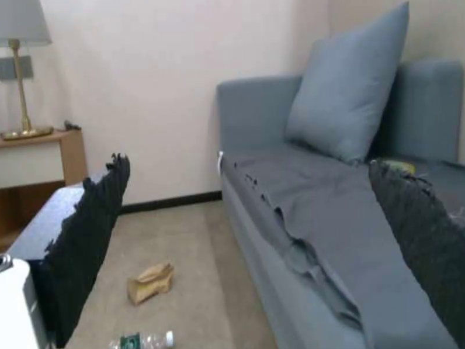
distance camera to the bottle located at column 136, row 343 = 32 inches
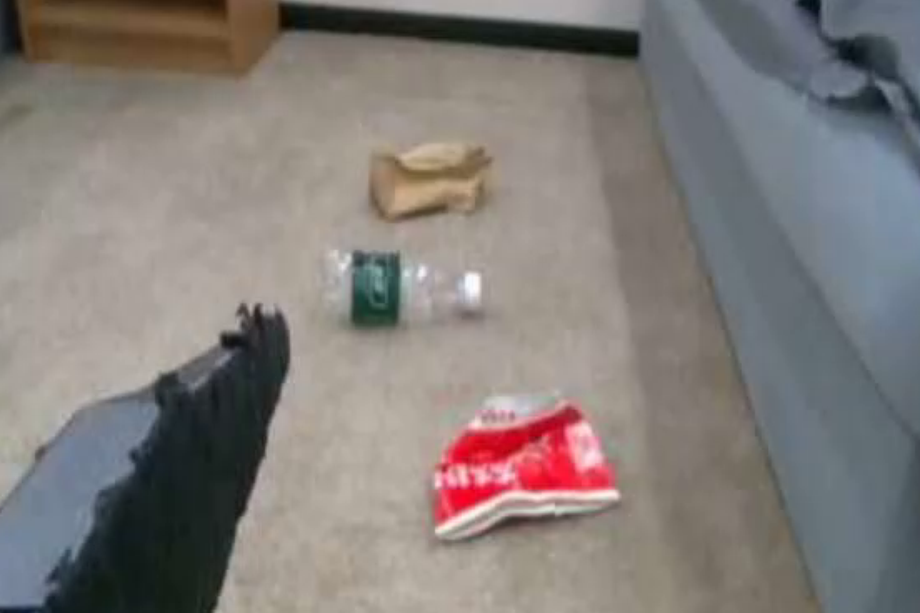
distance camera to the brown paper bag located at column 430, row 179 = 46 inches
